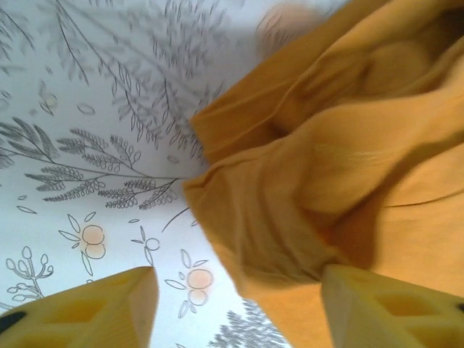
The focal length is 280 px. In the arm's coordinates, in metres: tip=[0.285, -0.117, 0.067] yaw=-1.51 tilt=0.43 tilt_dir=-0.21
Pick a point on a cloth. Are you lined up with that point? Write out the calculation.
Cloth: pixel (334, 146)
Going straight down, the gripper lands at: (236, 267)
Offset right in the picture ~ 0.031 m
Offset up in the picture ~ 0.043 m
Picture right, in the arm's axes = (cos(yaw), sin(yaw)) = (cos(-1.51), sin(-1.51)) = (0.061, -0.998)
Picture up, in the arm's axes = (-sin(yaw), cos(yaw)) = (0.998, 0.061)
Move = offset right * picture right + offset up * picture up = 0.031 * (0.061, -0.998) + 0.043 * (0.998, 0.061) = (0.045, -0.028) m
Target = tip + move = (0.285, -0.117) + (0.045, -0.028) = (0.330, -0.145) m
Distance to move = sqrt(0.045**2 + (-0.028)**2) = 0.053 m
Lined up (within 0.02 m)? 0.053 >= 0.02, so no
